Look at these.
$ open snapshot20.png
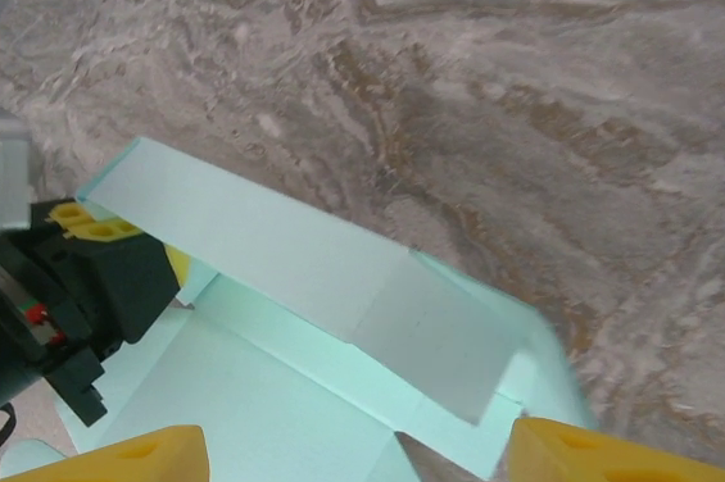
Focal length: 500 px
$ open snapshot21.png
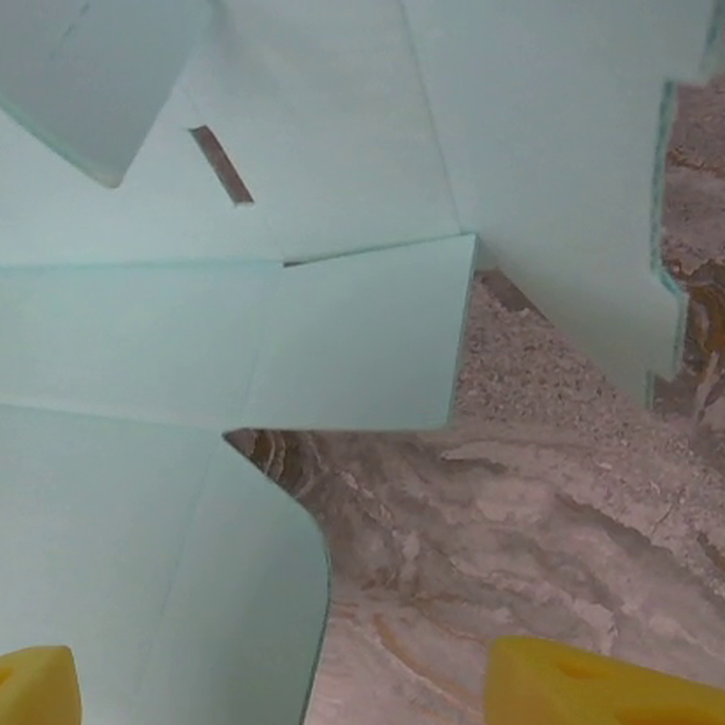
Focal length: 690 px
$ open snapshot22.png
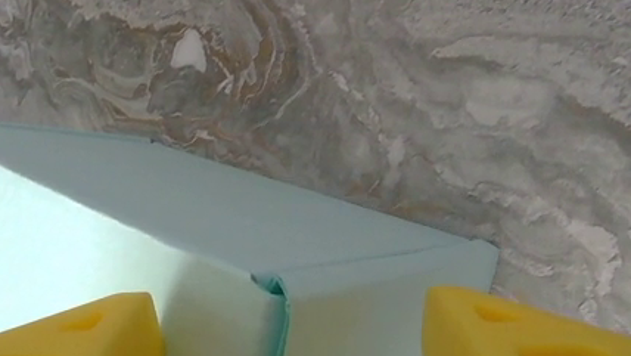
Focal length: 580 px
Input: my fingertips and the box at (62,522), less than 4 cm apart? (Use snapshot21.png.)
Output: No.
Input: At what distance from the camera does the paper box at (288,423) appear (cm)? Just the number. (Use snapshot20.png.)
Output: 25.0
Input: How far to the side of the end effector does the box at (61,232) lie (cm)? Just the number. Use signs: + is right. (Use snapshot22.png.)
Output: -4.6
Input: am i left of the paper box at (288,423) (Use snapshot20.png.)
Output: No.
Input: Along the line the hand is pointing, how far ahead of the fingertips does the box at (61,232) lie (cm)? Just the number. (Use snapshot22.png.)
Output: 2.4
